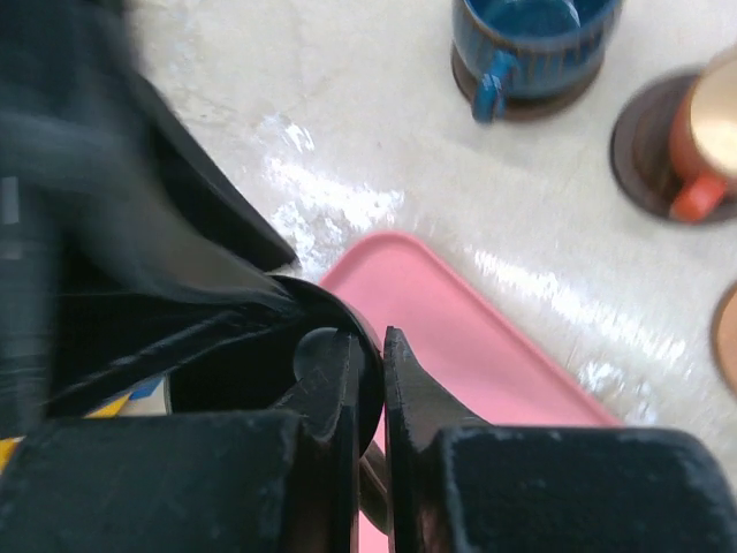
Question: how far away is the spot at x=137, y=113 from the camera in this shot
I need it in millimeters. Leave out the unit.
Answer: 82

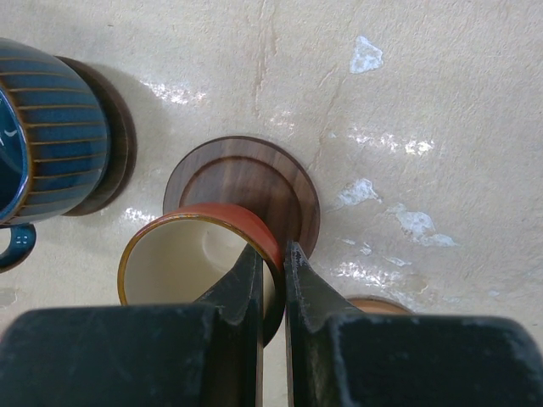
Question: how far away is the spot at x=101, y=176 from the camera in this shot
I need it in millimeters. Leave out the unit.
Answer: 173

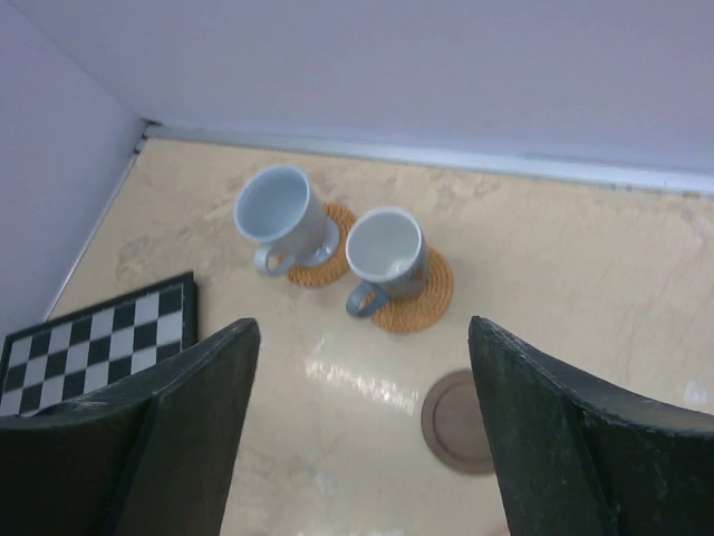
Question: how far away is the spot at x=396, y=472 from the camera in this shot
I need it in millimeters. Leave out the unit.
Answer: 398

